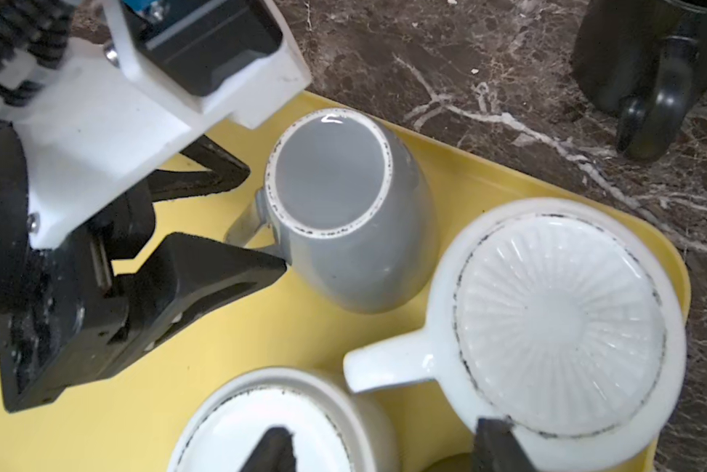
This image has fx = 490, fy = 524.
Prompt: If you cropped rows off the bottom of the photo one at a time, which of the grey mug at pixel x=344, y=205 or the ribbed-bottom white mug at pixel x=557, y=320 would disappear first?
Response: the ribbed-bottom white mug

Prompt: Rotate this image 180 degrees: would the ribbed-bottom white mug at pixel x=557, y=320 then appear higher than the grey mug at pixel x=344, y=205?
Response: yes

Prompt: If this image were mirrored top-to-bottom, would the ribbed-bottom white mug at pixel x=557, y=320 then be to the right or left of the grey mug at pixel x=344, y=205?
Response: right

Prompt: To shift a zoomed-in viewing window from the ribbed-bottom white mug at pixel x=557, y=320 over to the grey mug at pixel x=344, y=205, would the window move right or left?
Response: left

